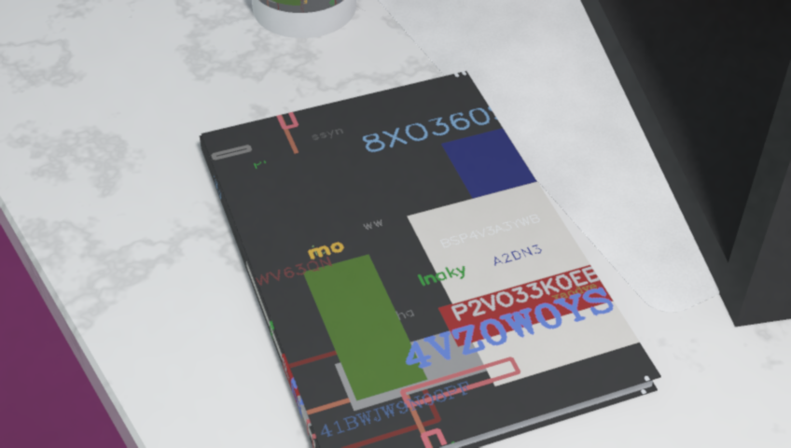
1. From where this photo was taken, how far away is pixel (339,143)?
51.7 cm
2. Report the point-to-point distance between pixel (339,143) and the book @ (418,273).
8.1 cm
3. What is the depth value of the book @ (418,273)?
46.6 cm
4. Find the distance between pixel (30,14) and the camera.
59.5 cm
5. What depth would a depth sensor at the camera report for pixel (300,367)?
43.5 cm
